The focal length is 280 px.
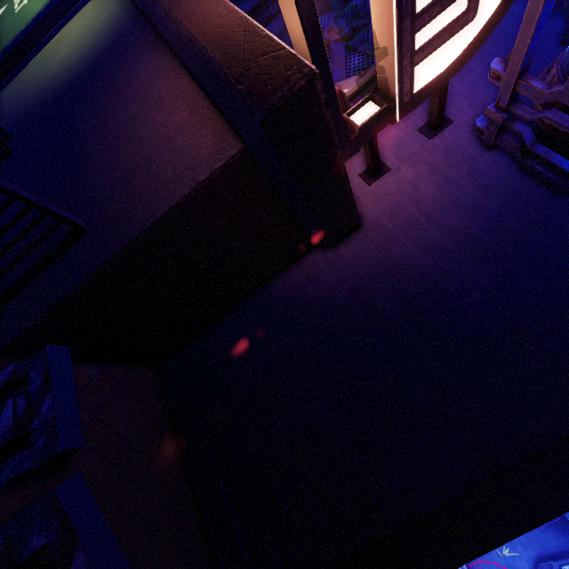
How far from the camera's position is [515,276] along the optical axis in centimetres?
462

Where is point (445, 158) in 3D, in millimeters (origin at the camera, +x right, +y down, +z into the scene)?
(3215, -2506, 5668)

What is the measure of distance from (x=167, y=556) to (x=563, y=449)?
617cm

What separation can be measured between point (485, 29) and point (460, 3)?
29.7 inches

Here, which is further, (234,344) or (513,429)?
(234,344)

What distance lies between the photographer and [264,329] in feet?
19.8

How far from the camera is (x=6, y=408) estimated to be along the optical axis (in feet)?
11.9

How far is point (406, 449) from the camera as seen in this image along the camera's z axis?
446cm

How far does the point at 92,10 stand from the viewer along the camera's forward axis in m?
7.18

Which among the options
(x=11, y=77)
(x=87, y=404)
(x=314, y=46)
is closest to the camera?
(x=314, y=46)

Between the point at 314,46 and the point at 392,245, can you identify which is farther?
the point at 392,245

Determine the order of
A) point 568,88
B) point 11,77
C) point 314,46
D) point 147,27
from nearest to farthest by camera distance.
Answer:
point 314,46 → point 568,88 → point 147,27 → point 11,77

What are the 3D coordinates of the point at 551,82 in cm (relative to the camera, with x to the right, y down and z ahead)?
(406, -307, 432)

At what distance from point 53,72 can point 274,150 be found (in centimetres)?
729

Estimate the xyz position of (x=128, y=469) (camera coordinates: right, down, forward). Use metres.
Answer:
(-2.61, 3.10, 4.76)

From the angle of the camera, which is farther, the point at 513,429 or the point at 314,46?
the point at 513,429

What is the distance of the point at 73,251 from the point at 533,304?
7081 millimetres

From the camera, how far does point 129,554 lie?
4035mm

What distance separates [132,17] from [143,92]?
279 centimetres

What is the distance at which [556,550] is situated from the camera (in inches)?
687

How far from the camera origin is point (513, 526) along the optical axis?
13.4 ft

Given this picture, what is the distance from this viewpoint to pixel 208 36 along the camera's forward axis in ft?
12.9

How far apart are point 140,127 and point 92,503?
5237 millimetres
